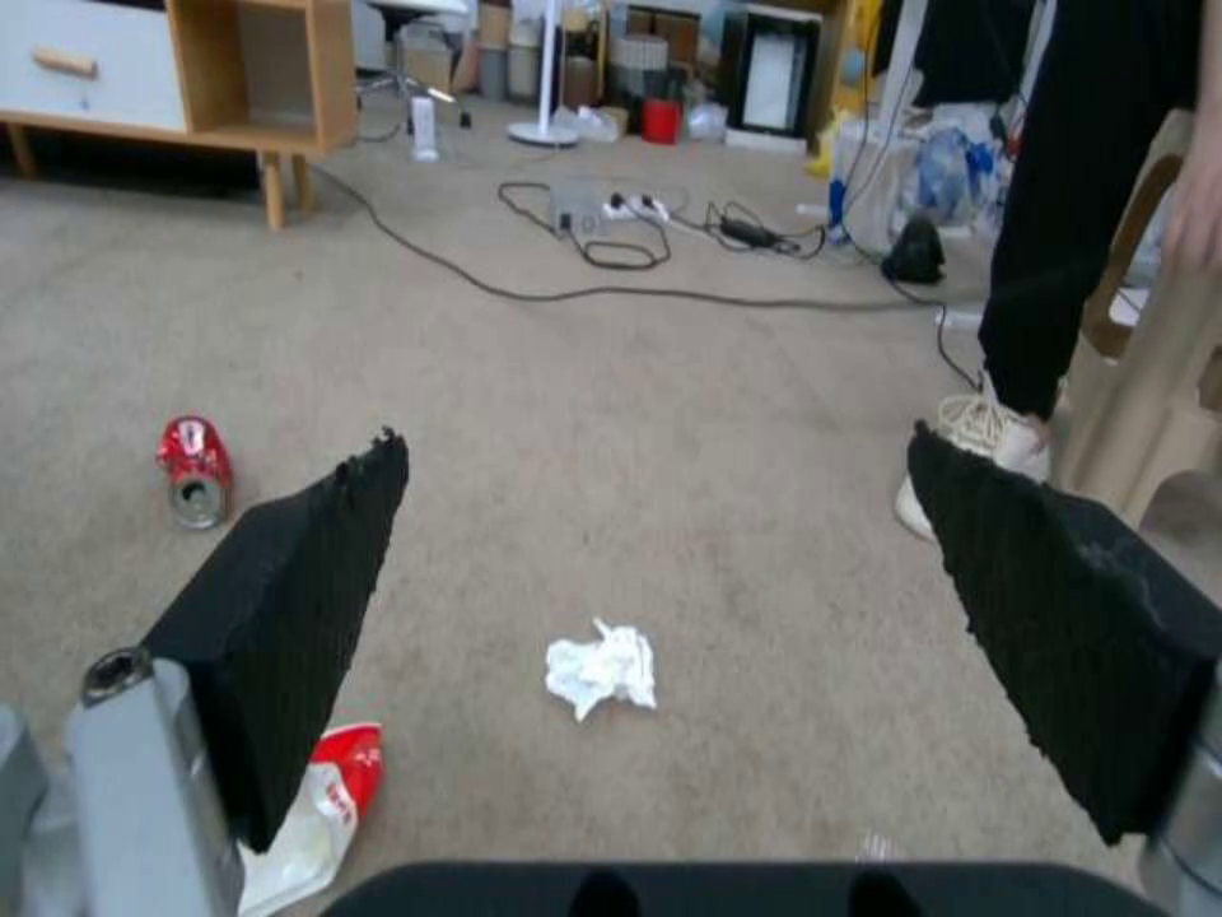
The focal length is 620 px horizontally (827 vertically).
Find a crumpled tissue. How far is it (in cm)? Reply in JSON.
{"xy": [602, 665], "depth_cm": 60.2}
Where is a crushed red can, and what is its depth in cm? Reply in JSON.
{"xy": [194, 469], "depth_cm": 69.3}
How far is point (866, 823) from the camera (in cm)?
52.8
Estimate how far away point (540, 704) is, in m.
0.58
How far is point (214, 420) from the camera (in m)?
0.87
